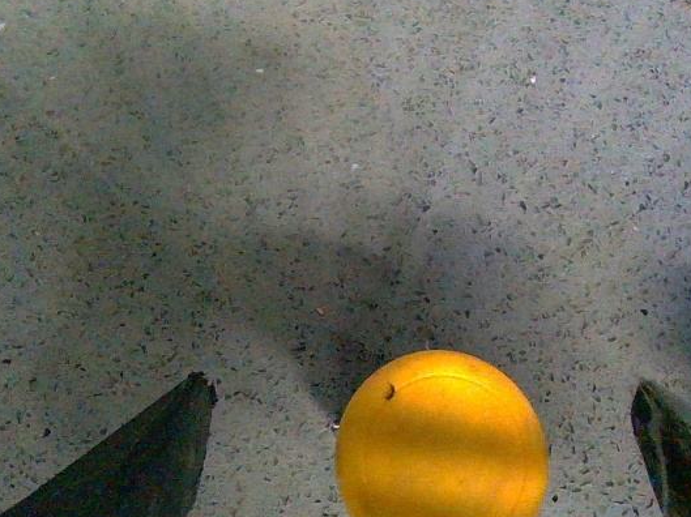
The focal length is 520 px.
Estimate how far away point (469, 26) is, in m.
0.219
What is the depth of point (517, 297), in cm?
17.8
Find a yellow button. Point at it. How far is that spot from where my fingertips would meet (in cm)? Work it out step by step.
Where the fingertips would meet: pixel (416, 394), depth ≈ 10.2 cm
Yellow button: pixel (442, 449), depth ≈ 8.6 cm
Forward = object depth − fingertip depth = 8.6 − 10.2 = -1.6 cm
Right of the fingertips ≈ 0.3 cm
Down from the fingertips ≈ 0.6 cm
Distance = √(forward² + right² + down²) = √((-1.6)² + 0.3² + 0.6²) = 1.7 cm
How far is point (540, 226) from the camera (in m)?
0.188
